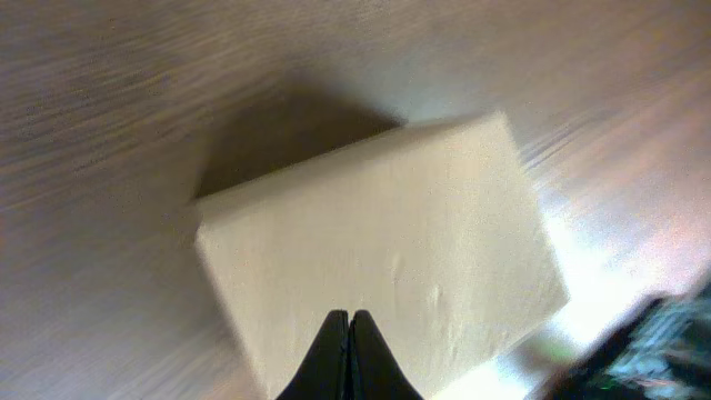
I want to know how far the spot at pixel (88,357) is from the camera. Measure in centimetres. 23 centimetres
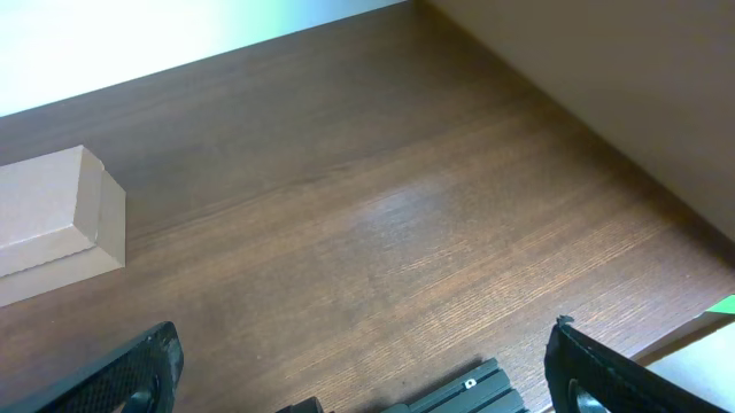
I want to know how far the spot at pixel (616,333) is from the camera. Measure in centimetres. 40 centimetres
